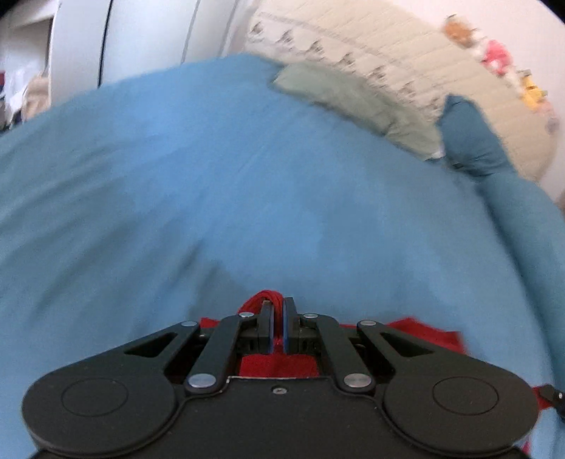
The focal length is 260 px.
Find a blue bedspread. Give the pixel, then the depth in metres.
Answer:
(247, 198), 0.324 metres

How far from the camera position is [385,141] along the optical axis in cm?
76.5

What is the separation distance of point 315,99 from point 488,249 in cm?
70.4

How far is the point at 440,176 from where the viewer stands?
73.7cm

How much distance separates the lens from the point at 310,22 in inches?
36.01

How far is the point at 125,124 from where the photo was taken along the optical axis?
34.2 cm

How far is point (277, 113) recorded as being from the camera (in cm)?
59.0

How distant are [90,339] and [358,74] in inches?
52.43

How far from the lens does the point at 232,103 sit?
0.531 meters

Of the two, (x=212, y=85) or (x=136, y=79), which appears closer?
(x=136, y=79)

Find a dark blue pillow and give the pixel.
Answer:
[470,141]

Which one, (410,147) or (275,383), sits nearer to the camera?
(275,383)

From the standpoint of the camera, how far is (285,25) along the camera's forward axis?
94.6cm

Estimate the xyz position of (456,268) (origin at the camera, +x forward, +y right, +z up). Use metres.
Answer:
(0.392, 0.306, -0.039)

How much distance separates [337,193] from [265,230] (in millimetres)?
169

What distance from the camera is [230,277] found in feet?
0.780

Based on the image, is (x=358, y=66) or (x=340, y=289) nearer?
(x=340, y=289)

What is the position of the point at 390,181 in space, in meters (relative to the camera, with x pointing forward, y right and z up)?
(0.536, 0.237, 0.144)

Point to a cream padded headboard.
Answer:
(406, 60)

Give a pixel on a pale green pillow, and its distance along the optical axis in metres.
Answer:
(353, 102), 0.782 metres

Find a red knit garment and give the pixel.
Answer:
(420, 332)

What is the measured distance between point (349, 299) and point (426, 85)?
1232 mm
